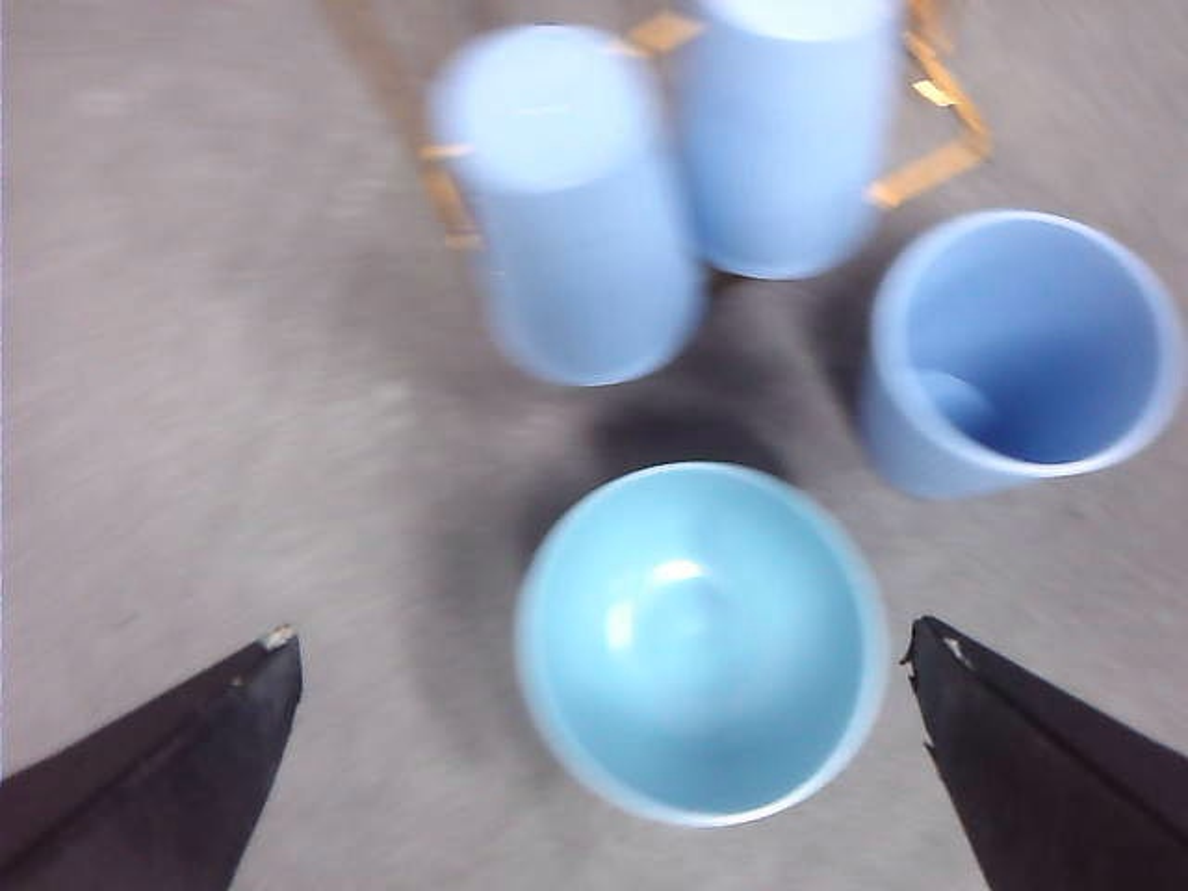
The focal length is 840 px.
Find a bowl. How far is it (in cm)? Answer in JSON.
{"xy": [700, 641], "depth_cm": 30.8}
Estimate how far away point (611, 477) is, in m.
0.366
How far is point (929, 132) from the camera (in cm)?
37.2
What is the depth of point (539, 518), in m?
0.346
